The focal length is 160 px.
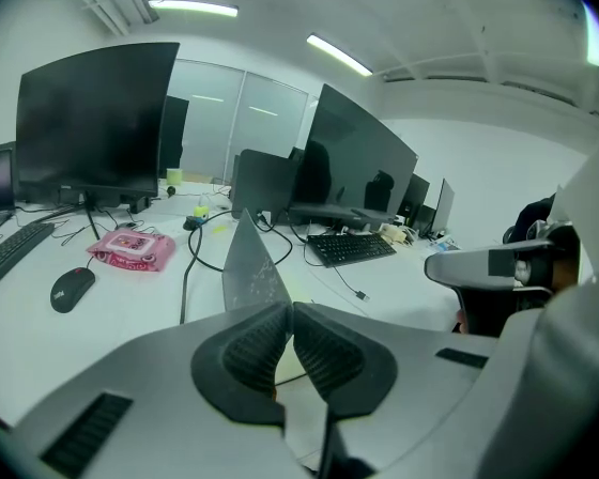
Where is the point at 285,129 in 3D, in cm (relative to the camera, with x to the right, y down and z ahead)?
(-25.8, -208.2, 268.2)

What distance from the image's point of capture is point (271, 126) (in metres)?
2.553

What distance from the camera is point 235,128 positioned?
232.7 cm

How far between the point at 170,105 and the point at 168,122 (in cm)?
8.8

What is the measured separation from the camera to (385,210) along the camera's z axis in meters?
0.714

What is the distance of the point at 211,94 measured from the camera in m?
1.864

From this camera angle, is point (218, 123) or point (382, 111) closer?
point (218, 123)

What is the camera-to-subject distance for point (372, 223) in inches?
34.26

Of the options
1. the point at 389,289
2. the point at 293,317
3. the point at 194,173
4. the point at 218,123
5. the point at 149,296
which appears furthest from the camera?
the point at 194,173

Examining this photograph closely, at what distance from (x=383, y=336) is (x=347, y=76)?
453.9 centimetres

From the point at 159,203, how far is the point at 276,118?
9.543 feet

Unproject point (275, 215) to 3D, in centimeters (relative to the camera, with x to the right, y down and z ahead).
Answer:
(-8.9, -8.9, 59.5)

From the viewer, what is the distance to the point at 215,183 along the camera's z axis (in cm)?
261.9

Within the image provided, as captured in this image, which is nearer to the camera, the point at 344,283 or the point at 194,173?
the point at 344,283

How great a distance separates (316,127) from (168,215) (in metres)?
0.549

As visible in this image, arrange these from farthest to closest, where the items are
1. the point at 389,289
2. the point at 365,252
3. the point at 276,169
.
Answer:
the point at 365,252 > the point at 276,169 > the point at 389,289

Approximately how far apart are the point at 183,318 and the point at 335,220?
24.00 inches

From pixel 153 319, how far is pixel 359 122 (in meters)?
0.670

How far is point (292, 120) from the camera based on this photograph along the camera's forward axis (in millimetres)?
2643

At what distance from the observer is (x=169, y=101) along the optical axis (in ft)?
1.579

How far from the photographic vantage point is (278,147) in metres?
2.791

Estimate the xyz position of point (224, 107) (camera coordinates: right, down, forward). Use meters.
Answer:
(-1.263, -2.220, 2.066)

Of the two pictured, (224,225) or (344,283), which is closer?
(344,283)
